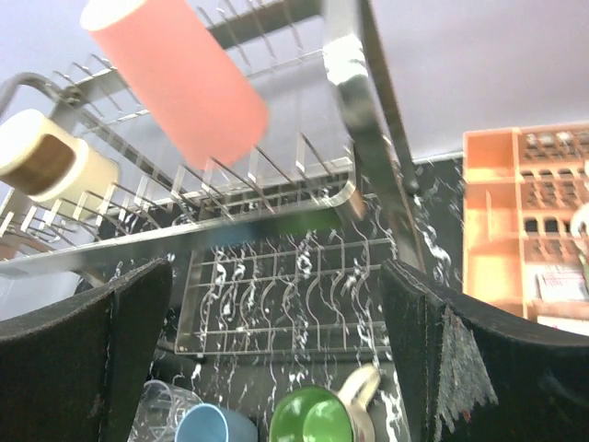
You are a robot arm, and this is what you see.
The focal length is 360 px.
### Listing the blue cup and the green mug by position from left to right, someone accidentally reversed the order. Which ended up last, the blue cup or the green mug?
The blue cup.

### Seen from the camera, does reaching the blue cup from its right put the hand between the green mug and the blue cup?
Yes.

